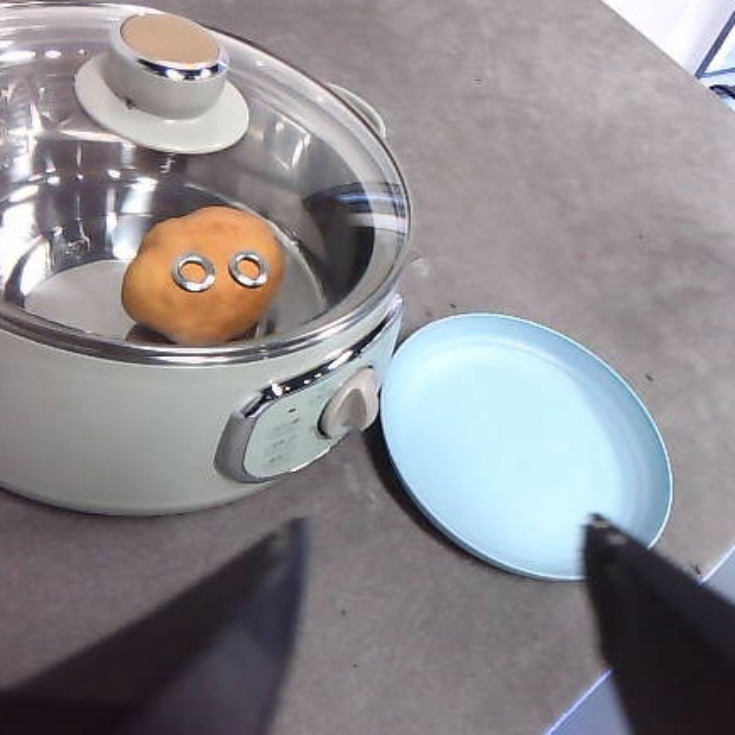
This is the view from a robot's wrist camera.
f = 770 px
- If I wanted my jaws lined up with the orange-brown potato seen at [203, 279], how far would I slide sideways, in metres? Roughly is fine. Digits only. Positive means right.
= -0.11
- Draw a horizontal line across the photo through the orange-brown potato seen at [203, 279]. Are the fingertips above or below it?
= below
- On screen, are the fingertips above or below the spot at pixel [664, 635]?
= above
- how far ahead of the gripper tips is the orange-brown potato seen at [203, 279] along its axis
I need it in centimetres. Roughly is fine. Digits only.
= 24
